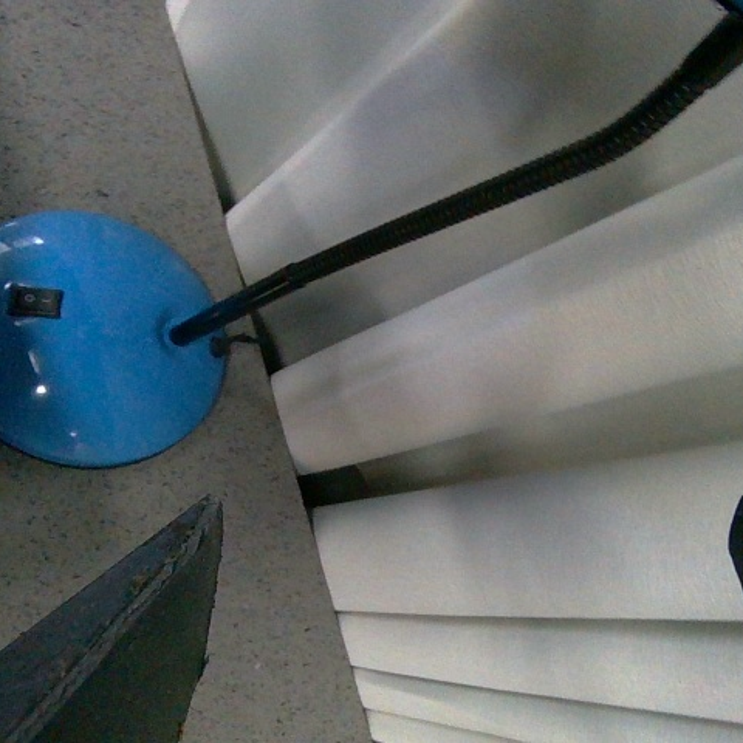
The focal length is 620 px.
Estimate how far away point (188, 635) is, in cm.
8.6
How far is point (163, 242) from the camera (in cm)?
37.4
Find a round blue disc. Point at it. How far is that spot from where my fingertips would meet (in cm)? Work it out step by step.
Where the fingertips would meet: at (468, 517), depth ≈ 10.0 cm
Round blue disc: at (59, 308), depth ≈ 29.7 cm
Ahead = object depth - fingertip depth = 29.7 - 10.0 = 19.7 cm
Right of the fingertips ≈ -18.3 cm
Down from the fingertips ≈ -5.6 cm
Straight-line distance = sqrt(ahead^2 + right^2 + down^2) = sqrt(19.7^2 + (-18.3)^2 + (-5.6)^2) = 27.5 cm
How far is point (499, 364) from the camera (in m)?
0.273
